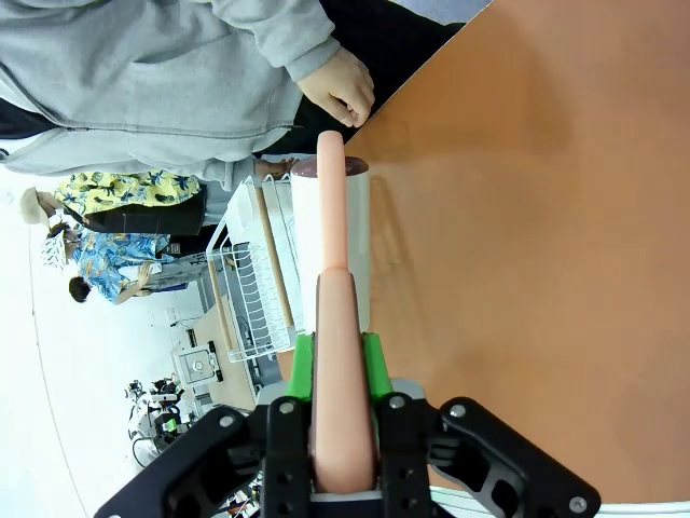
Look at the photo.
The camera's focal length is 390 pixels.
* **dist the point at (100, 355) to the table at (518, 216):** 467.4 centimetres
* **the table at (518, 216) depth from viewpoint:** 40.4 centimetres
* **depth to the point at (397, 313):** 60.0 centimetres
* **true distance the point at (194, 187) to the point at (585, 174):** 171.9 centimetres
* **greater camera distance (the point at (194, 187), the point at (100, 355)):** the point at (100, 355)
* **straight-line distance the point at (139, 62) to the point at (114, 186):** 130.9 centimetres
